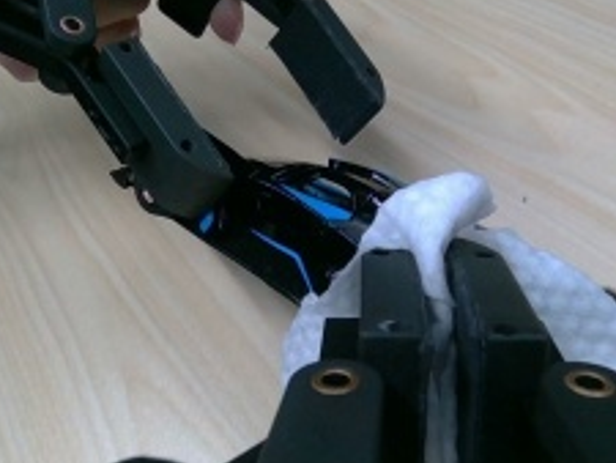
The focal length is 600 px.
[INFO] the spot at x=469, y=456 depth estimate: 7.7 cm
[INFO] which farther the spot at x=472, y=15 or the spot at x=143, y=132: The spot at x=472, y=15
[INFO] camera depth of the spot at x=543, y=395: 6.6 cm
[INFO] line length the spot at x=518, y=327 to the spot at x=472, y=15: 25.1 cm
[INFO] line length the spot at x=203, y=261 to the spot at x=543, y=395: 16.8 cm
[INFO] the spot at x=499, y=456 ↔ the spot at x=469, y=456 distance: 0.4 cm
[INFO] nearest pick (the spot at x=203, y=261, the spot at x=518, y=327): The spot at x=518, y=327
